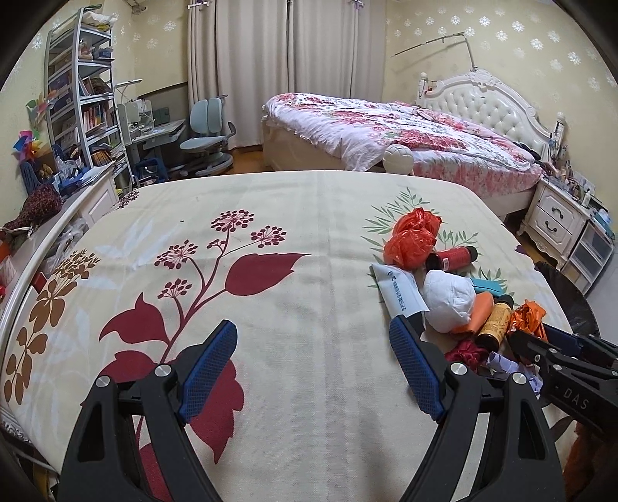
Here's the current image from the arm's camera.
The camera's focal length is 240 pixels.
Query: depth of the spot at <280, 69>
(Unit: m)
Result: I'd estimate 2.056 meters.
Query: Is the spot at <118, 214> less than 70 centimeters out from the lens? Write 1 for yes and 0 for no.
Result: 1
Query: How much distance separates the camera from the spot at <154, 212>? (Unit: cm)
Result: Depth: 32.1 centimeters.
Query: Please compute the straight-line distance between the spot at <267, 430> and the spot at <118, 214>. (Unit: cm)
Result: They're about 43.6 centimeters apart.
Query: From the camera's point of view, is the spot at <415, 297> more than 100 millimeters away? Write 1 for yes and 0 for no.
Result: 1
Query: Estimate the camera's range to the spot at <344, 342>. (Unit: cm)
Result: The depth is 16.7 centimeters.
